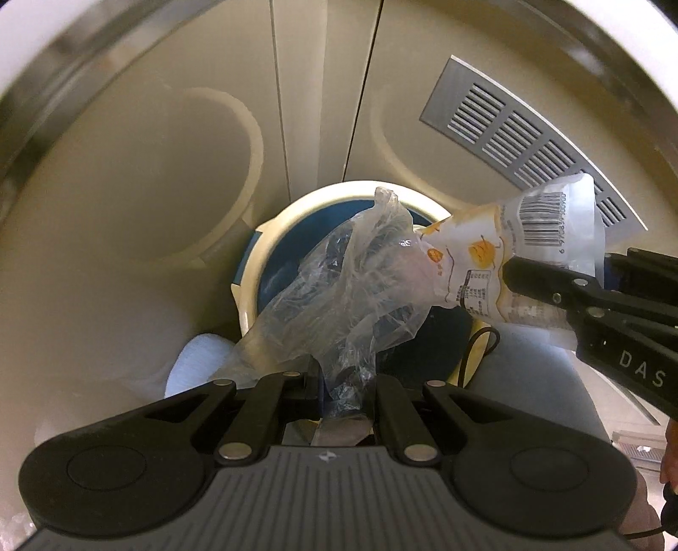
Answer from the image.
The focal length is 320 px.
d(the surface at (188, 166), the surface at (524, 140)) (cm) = 24.8
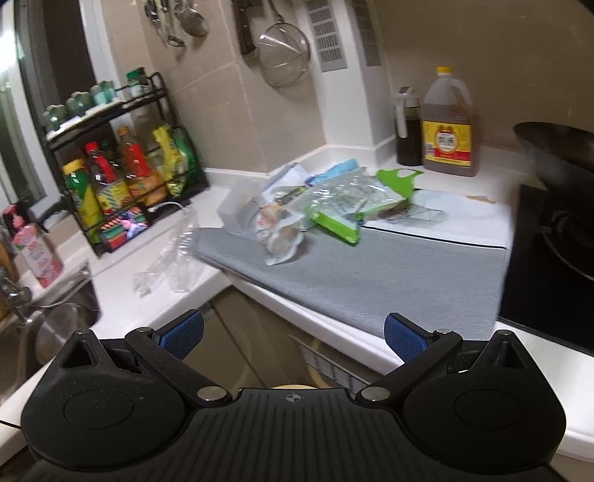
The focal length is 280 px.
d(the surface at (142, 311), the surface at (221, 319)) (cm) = 15.3
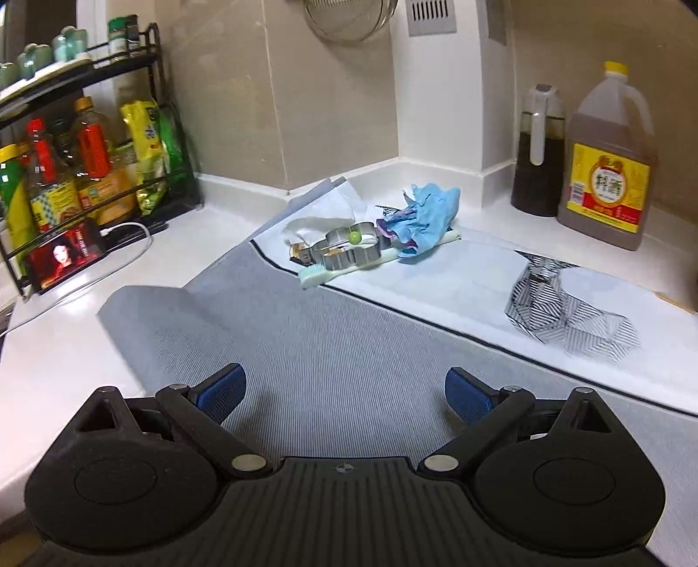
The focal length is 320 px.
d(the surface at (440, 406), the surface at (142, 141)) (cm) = 59.0
